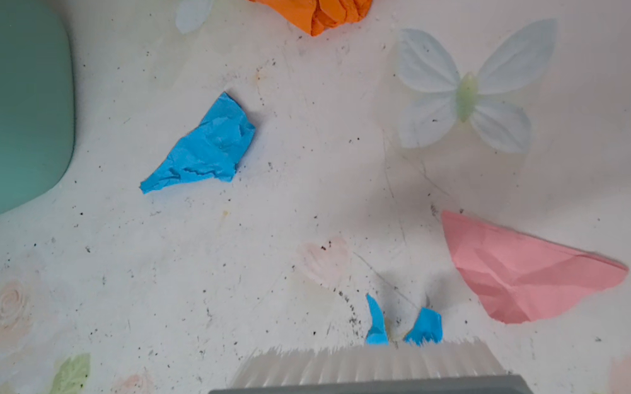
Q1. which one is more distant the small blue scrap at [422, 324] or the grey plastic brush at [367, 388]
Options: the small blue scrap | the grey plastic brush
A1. the small blue scrap

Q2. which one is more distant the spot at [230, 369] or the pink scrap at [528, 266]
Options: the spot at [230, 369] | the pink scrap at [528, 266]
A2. the spot at [230, 369]

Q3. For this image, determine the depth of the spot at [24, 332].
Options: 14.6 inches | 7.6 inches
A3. 14.6 inches

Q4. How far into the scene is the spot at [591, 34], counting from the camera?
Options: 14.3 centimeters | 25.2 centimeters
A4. 25.2 centimeters

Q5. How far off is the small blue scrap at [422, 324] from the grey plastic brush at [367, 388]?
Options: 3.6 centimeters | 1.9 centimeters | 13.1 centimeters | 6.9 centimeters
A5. 13.1 centimeters

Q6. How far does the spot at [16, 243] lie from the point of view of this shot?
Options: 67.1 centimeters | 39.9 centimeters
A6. 39.9 centimeters

